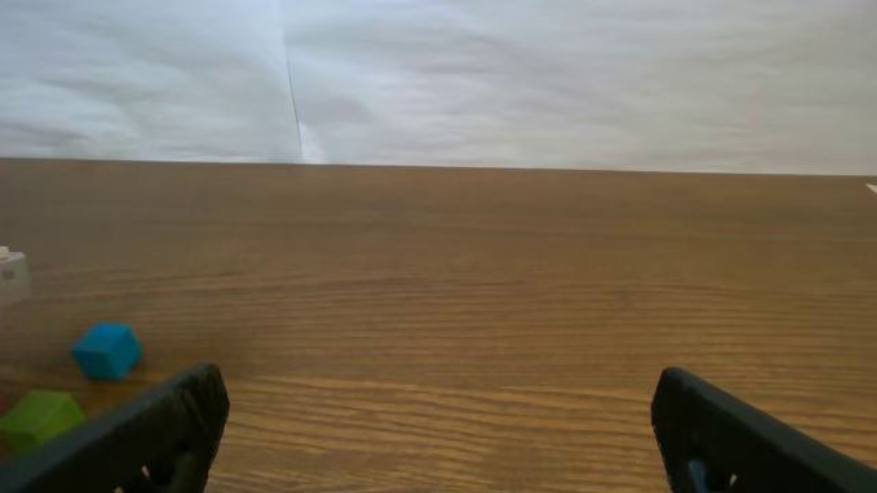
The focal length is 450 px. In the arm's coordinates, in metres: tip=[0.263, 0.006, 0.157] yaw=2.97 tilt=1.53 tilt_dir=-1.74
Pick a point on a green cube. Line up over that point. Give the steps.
Green cube: at (47, 412)
Where the gripper would land: below the picture
Gap right in the picture: about -0.229 m
Gap up in the picture: about 0.099 m
Picture right, in the arm's axes = (cos(yaw), sin(yaw)) = (cos(2.97), sin(2.97)) = (-0.985, 0.171)
Picture up, in the arm's axes = (-sin(yaw), cos(yaw)) = (-0.171, -0.985)
Move = gap right * picture right + gap up * picture up = -0.229 * (-0.985, 0.171) + 0.099 * (-0.171, -0.985) = (0.209, -0.137) m
Target = tip + move = (0.263, 0.006) + (0.209, -0.137) = (0.472, -0.131) m
Length of the move = sqrt(0.209^2 + (-0.137)^2) = 0.250 m
Lined up already (within 0.02 m)? 0.250 >= 0.02, so no
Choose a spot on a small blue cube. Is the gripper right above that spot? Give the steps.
Small blue cube: at (107, 351)
Where the gripper would land: below the picture
Gap right in the picture: about -0.230 m
Gap up in the picture: about 0.153 m
Picture right, in the arm's axes = (cos(yaw), sin(yaw)) = (cos(2.97), sin(2.97)) = (-0.985, 0.171)
Picture up, in the arm's axes = (-sin(yaw), cos(yaw)) = (-0.171, -0.985)
Move = gap right * picture right + gap up * picture up = -0.230 * (-0.985, 0.171) + 0.153 * (-0.171, -0.985) = (0.200, -0.190) m
Target = tip + move = (0.263, 0.006) + (0.200, -0.190) = (0.463, -0.184) m
Length of the move = sqrt(0.200^2 + (-0.190)^2) = 0.276 m
Lined up (within 0.02 m)? 0.276 >= 0.02, so no
